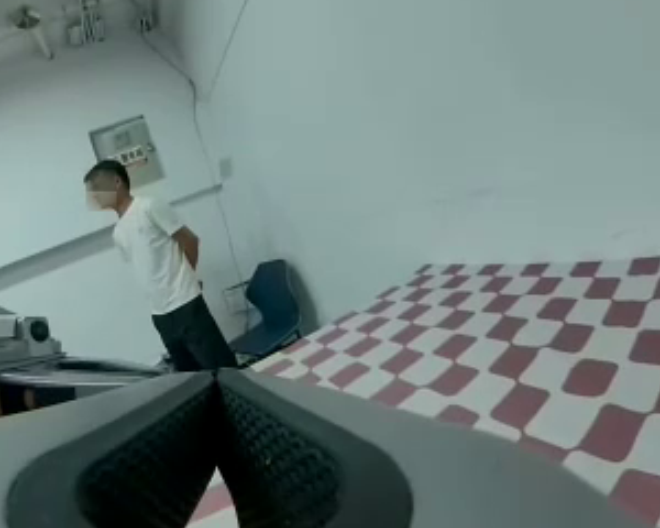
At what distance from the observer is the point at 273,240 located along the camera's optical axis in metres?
2.307

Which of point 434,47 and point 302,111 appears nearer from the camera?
point 434,47

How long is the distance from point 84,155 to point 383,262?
7.253ft

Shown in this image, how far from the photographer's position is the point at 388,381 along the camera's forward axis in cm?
67.4

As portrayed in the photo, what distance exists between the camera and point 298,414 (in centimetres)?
8.6

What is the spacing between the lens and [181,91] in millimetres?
2256

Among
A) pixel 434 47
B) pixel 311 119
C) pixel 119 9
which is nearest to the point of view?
pixel 434 47

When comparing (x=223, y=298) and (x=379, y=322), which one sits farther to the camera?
(x=223, y=298)

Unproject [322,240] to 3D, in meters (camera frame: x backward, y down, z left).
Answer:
(-1.767, -0.119, 0.038)

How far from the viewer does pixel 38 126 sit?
5.544 ft

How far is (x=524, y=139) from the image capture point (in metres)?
0.761

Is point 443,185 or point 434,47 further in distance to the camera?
point 443,185

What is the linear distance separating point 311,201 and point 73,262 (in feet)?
6.015

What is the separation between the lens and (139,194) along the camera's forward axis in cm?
216.1

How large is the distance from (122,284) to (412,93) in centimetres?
229.2

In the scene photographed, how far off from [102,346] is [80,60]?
235.5cm

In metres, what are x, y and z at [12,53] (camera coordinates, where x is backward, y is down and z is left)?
(-1.448, -1.619, 2.387)

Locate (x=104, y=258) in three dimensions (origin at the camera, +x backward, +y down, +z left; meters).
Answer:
(-2.090, 0.009, 1.651)

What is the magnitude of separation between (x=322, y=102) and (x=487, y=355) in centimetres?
105.9

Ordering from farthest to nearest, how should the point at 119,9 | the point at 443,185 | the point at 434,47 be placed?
the point at 119,9 > the point at 443,185 > the point at 434,47

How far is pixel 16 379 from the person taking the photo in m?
0.134

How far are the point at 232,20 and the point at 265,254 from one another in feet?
5.397

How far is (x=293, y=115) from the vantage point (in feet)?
4.746
